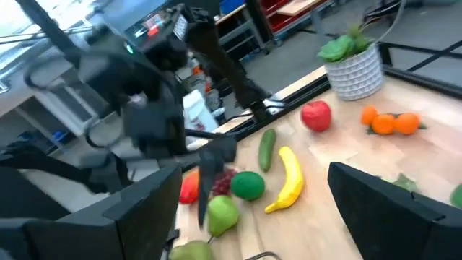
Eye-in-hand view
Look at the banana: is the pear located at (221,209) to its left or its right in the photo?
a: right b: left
b
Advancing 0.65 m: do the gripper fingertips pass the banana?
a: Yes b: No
a
